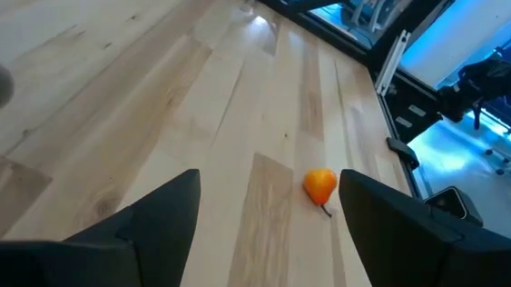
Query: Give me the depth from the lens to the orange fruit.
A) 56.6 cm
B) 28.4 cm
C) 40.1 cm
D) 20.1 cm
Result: B)
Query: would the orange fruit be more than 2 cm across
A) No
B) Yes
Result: B)
